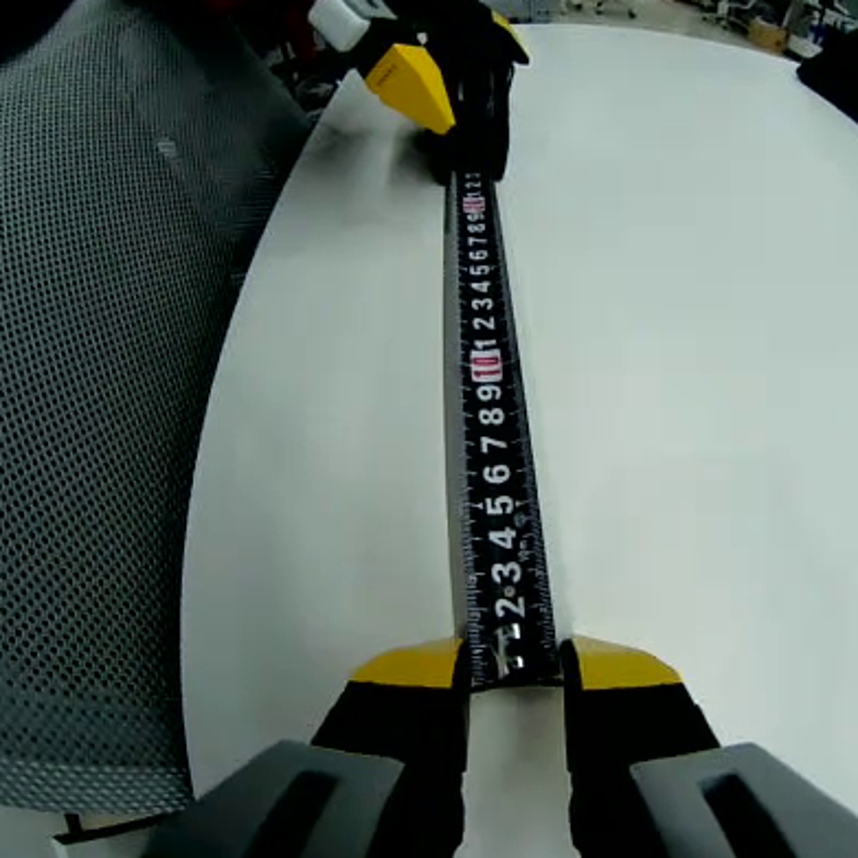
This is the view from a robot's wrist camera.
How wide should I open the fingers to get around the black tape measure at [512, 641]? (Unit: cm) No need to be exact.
about 2 centimetres
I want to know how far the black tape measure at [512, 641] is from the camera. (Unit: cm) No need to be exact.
about 11 centimetres
